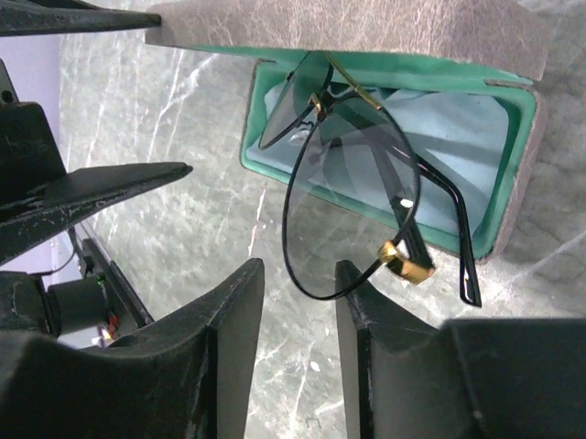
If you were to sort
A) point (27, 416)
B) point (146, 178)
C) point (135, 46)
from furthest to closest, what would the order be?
1. point (135, 46)
2. point (146, 178)
3. point (27, 416)

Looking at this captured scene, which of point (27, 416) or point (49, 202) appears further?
point (49, 202)

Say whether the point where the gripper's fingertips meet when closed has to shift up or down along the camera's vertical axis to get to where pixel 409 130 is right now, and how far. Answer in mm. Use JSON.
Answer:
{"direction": "up", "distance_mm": 58}

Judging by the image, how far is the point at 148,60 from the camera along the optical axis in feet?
1.231

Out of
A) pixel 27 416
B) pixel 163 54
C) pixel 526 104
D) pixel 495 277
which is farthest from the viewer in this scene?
pixel 163 54

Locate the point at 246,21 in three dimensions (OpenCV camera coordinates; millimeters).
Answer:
(-15, -64, 128)

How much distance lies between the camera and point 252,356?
0.131 metres

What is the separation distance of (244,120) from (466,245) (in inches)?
6.97

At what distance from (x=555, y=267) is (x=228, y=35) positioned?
145 millimetres

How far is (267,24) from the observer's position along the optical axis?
12.1 centimetres

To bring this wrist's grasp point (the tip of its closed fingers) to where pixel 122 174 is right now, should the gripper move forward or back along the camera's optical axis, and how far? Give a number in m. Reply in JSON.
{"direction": "forward", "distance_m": 0.047}

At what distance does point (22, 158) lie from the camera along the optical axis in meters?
0.198

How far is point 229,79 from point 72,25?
0.450ft

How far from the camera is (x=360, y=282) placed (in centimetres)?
11.2

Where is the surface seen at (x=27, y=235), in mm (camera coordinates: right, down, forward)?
(-112, 7, 173)

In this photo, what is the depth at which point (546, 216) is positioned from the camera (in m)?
0.143

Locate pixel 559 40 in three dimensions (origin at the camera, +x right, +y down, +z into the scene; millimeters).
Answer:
(94, -63, 133)

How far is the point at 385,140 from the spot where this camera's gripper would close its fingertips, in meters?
0.059

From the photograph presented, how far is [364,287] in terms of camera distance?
0.353 feet

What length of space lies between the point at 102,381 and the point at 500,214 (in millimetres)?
145

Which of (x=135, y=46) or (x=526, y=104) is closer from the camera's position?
(x=526, y=104)

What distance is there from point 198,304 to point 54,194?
12.8cm

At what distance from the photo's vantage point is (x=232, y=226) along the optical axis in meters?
0.301

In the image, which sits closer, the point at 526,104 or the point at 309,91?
the point at 526,104

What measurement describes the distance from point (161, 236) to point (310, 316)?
21.0 centimetres

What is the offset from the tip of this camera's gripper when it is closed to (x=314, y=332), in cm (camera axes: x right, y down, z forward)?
(1.1, 5.2, 9.8)

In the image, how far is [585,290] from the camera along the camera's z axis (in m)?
0.136
